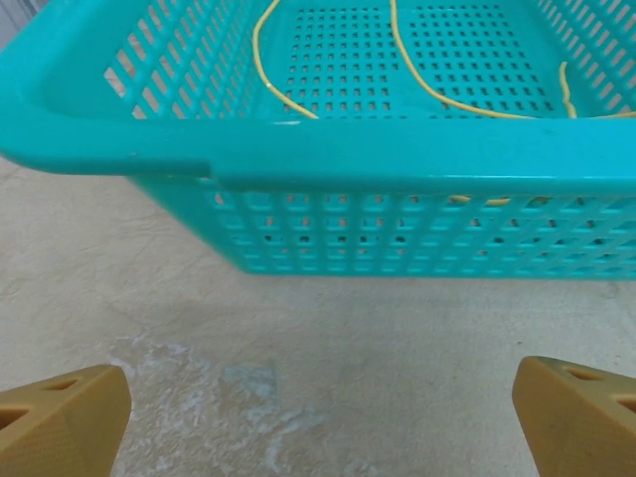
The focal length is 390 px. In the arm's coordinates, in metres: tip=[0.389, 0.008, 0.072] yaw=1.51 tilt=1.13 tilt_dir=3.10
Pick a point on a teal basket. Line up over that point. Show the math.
Teal basket: pixel (142, 89)
Spot straight below the gripper: (322, 430)
Error right in the picture ~ -0.060 m
Error up in the picture ~ 0.088 m
Picture right, in the arm's axes = (cos(yaw), sin(yaw)) = (cos(1.51), sin(1.51)) = (0.061, 0.998)
Picture up, in the arm's axes = (-sin(yaw), cos(yaw)) = (-0.998, 0.061)
Move = error right * picture right + error up * picture up = -0.060 * (0.061, 0.998) + 0.088 * (-0.998, 0.061) = (-0.091, -0.055) m
Target = tip + move = (0.389, 0.008) + (-0.091, -0.055) = (0.298, -0.047) m
Length of the move = sqrt((-0.091)**2 + (-0.055)**2) = 0.106 m
Lined up before the move (within 0.02 m)? 0.106 >= 0.02, so no
